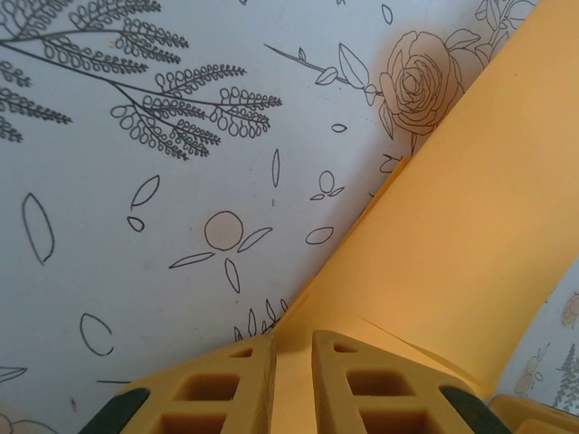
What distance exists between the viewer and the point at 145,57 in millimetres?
65

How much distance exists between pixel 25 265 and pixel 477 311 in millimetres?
136

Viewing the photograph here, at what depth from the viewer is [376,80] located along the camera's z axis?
8.9 cm

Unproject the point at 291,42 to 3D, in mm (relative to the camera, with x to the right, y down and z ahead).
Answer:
(1, -38, 77)

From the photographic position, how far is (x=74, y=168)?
6.5cm

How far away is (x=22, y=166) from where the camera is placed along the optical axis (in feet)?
0.200

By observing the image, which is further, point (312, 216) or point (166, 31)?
point (312, 216)

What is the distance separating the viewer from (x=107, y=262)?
0.071m

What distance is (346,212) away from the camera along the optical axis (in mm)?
95

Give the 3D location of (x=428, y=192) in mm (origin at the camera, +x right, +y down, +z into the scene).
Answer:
(41, -7, 102)

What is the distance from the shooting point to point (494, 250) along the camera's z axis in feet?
0.406

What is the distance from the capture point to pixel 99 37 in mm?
61

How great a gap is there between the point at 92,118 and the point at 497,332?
0.154 metres

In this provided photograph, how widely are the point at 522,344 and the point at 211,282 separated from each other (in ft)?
0.501

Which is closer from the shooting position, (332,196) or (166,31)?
(166,31)

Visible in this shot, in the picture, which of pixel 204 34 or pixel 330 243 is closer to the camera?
pixel 204 34

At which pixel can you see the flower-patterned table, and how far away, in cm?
(136, 235), 7.2 cm

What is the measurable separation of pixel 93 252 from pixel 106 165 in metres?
0.017
